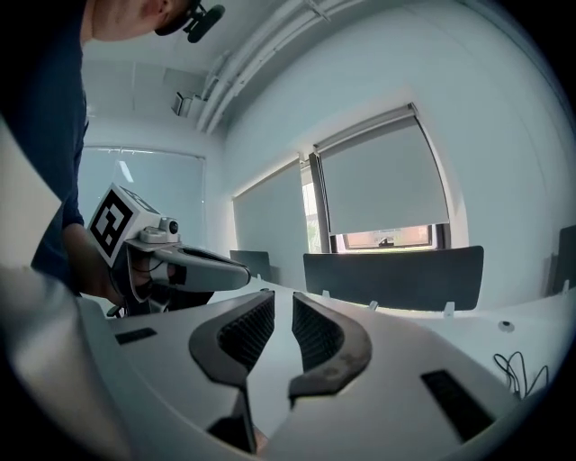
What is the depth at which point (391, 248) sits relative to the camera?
35.56 inches

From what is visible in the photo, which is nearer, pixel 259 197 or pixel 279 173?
pixel 279 173

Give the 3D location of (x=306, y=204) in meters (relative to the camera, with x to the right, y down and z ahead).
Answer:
(0.136, -0.176, 1.003)

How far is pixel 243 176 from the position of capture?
1348 millimetres

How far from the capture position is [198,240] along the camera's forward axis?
1.552 metres

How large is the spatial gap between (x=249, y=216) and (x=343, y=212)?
104.6 cm

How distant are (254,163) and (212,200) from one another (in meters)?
0.888

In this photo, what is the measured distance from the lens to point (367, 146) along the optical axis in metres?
0.693

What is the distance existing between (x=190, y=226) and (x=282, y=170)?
133.0 cm

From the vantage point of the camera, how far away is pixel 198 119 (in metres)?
1.510

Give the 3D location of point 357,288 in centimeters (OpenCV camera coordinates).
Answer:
(31.2, 27.1, 54.3)

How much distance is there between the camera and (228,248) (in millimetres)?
1766

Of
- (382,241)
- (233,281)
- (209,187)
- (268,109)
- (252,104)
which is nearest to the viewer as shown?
(233,281)

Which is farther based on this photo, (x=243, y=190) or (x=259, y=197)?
(x=243, y=190)

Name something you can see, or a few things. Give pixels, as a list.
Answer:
- window (388, 238)

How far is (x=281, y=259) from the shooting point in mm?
1156

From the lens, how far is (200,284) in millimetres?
116

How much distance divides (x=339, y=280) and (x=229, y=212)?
1.694 m
